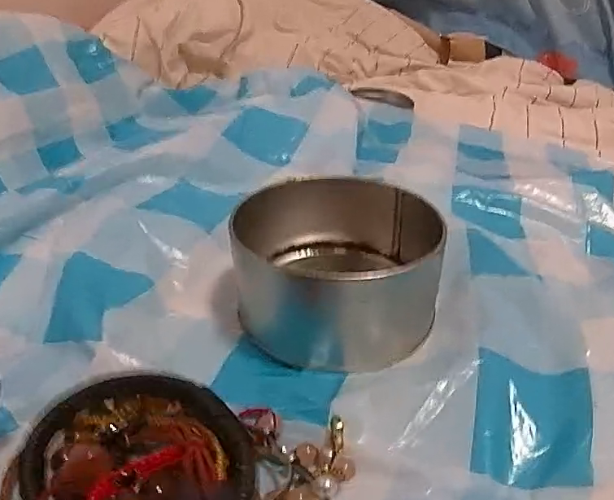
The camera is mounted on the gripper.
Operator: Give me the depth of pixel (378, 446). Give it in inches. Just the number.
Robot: 7
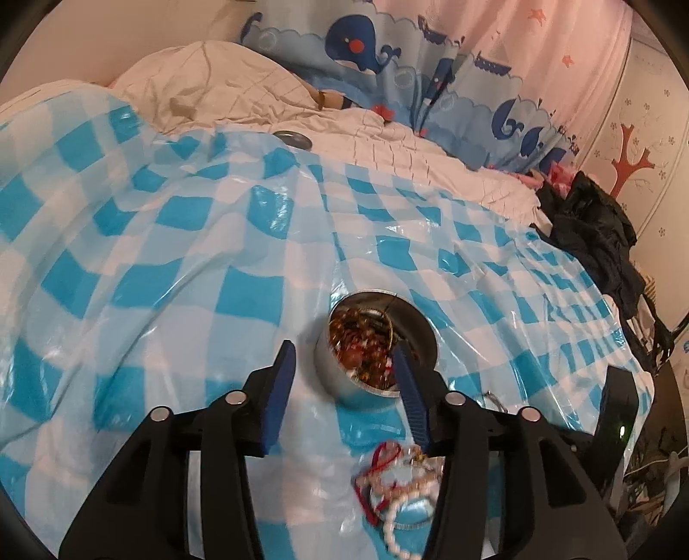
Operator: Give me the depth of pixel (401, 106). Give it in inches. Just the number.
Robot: 32
